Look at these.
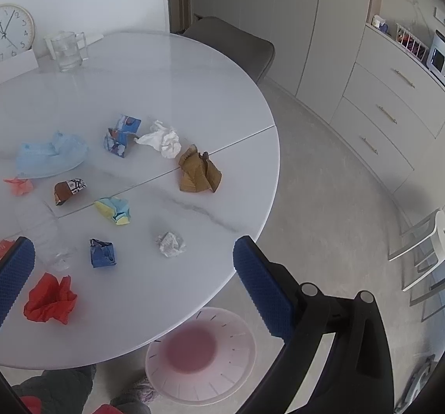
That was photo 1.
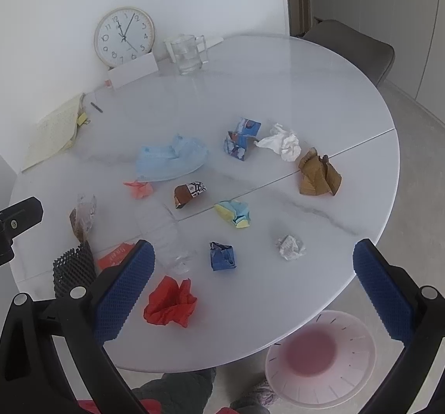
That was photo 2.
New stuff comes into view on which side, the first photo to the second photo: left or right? left
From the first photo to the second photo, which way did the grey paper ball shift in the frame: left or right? right
